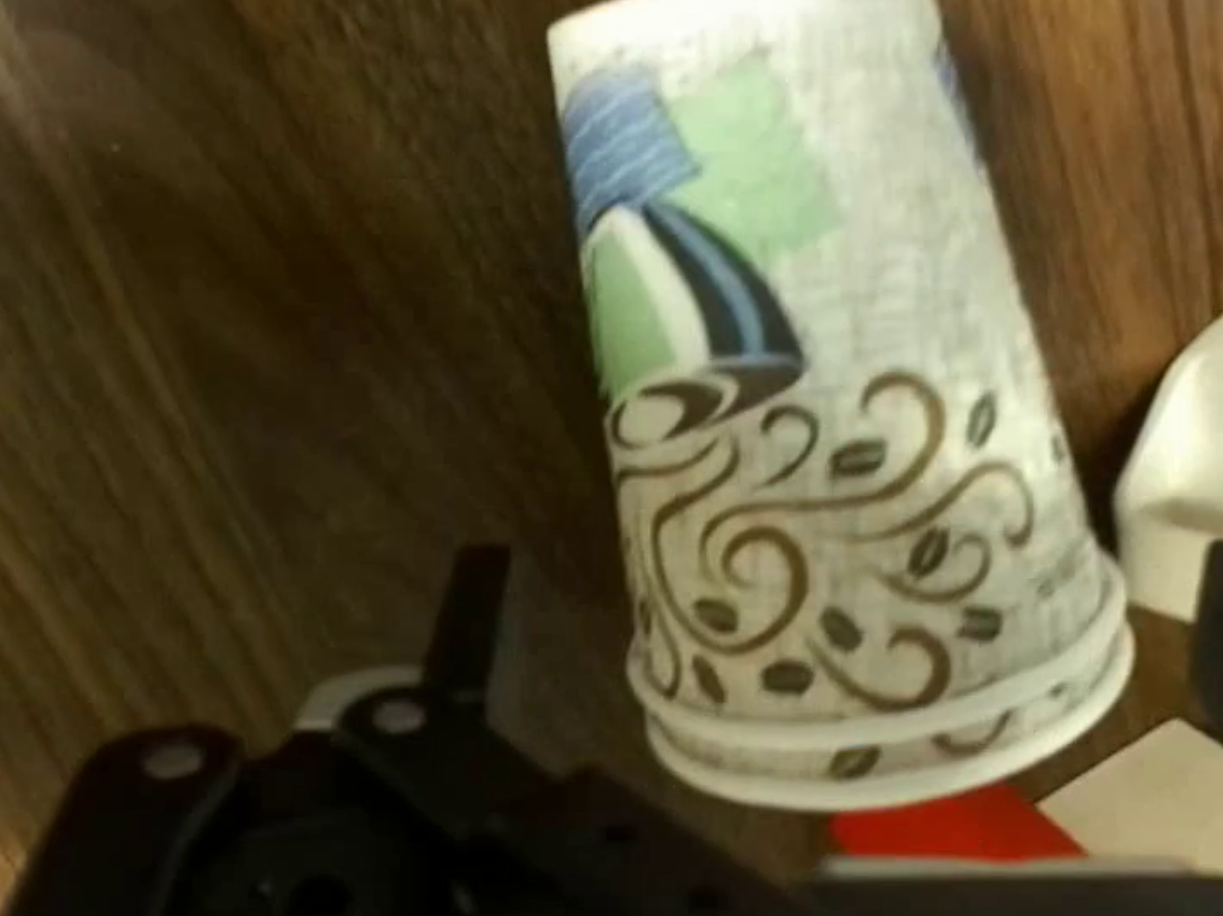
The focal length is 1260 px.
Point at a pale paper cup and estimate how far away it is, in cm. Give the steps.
Pixel: (875, 591)
Edges: (610, 448), (1029, 321)
Span in pixels = √((1029 − 610)² + (448 − 321)²) = 438 px
True span ≈ 6.4 cm
Depth = focal length × true span / span in pixels = 1260 × 6.4 / 438 = 18.4 cm
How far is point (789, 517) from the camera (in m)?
0.175
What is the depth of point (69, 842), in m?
0.097
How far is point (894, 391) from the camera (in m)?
0.173
